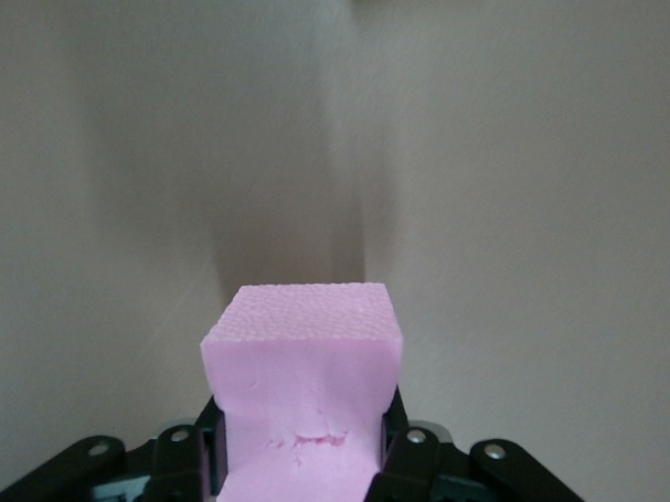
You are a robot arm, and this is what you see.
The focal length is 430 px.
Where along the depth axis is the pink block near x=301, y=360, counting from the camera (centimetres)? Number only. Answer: 12.0
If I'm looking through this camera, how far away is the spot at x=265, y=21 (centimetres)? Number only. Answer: 19.4
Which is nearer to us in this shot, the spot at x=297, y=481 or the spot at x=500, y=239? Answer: spot at x=297, y=481
